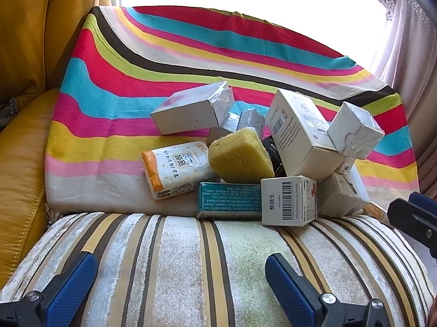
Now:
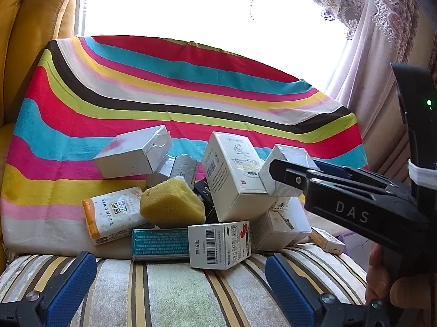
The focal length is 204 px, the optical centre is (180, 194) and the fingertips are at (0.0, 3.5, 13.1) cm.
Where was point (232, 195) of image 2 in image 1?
[305, 149]
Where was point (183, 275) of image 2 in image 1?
[257, 232]
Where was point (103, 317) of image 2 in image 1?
[174, 276]
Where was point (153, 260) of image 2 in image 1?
[221, 216]
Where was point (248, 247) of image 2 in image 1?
[315, 208]
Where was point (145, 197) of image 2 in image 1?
[215, 147]
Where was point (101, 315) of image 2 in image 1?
[172, 274]
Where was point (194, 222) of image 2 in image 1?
[266, 177]
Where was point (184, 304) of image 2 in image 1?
[262, 263]
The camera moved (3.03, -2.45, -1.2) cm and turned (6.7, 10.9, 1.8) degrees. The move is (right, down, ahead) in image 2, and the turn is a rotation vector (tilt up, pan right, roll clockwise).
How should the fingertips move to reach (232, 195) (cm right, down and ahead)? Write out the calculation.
Match in image 1: (305, 149)
Lens distortion: too large to triangulate
Depth by eye: about 18.9 cm
Right of the camera: about 5.0 cm
Down from the camera: about 0.1 cm
From the fingertips = (right, down, depth) - fingertips = (5.0, 0.1, 18.9) - (0.0, 3.5, 13.1) = (5.0, -3.4, 5.8) cm
Would the fingertips close on that exact spot? no
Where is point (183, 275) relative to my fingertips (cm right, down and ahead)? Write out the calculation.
Match in image 1: (257, 232)
Lens distortion: too large to triangulate
Depth by eye: about 16.8 cm
Right of the camera: about 0.3 cm
Down from the camera: about 7.1 cm
From the fingertips = (right, down, depth) - fingertips = (0.3, 7.1, 16.8) - (0.0, 3.5, 13.1) = (0.3, 3.6, 3.7) cm
Would the fingertips close on that exact spot? no
